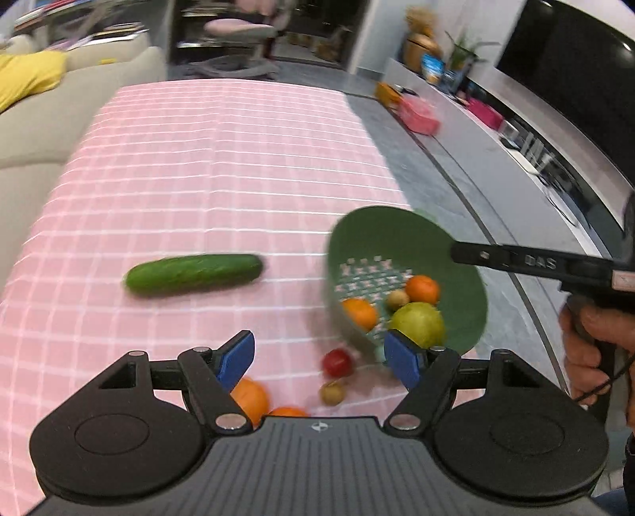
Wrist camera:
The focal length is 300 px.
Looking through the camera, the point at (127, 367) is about 8 centimetres away.
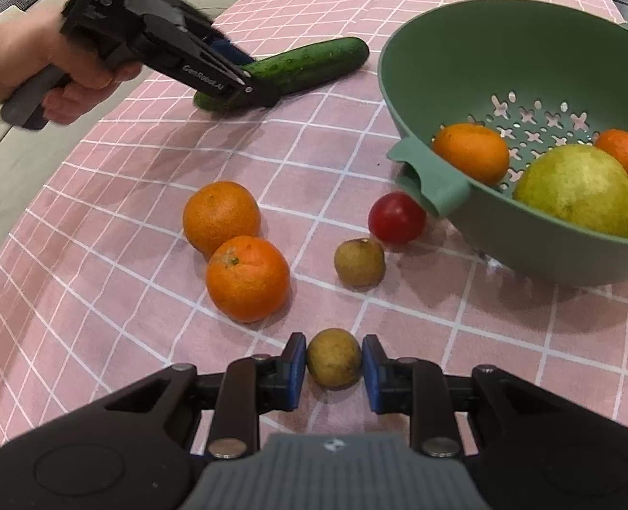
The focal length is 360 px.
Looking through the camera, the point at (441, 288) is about 17 centimetres away.
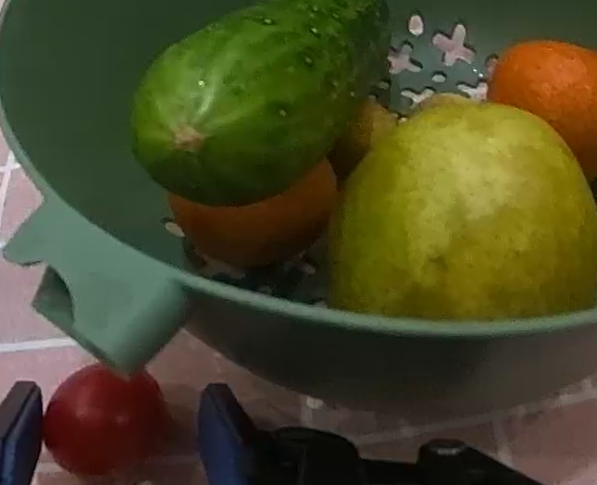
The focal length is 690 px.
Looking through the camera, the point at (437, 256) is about 12 centimetres away.
